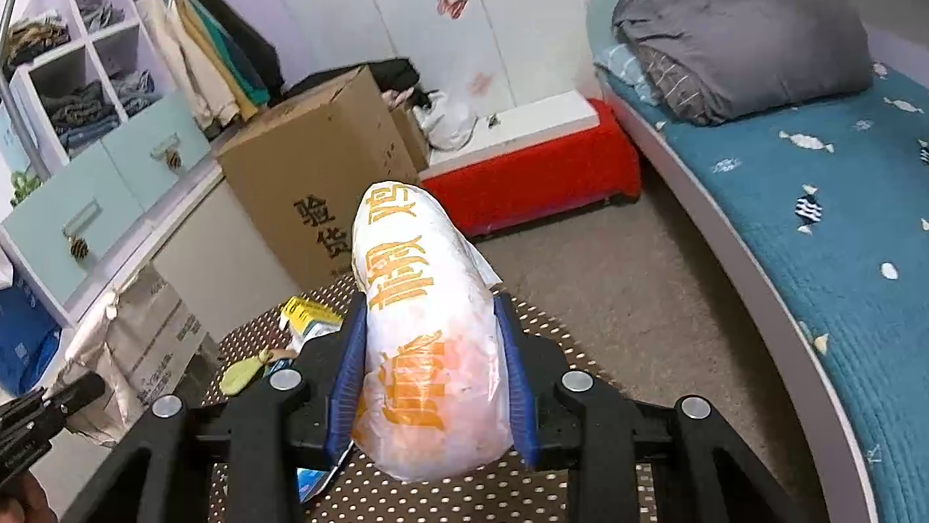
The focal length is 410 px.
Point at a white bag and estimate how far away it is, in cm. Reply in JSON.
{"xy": [431, 325], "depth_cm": 9.5}
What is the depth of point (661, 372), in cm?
86.6
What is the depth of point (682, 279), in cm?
106.3
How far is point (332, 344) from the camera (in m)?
0.091
